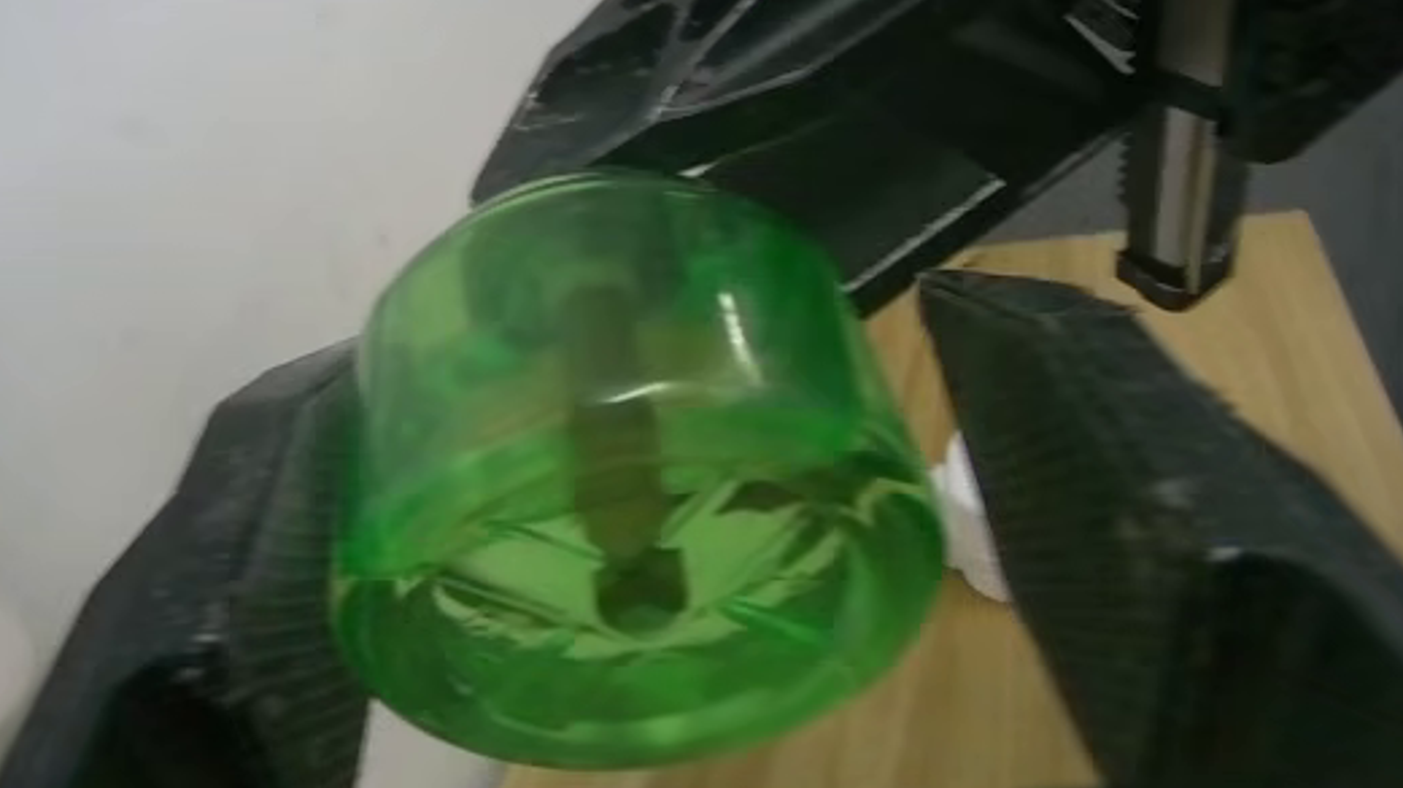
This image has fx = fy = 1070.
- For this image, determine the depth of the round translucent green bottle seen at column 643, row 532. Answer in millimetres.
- The round translucent green bottle seen at column 643, row 532 lies at roughly 81 millimetres from the camera.
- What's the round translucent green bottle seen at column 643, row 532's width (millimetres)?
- The real width of the round translucent green bottle seen at column 643, row 532 is roughly 43 millimetres.
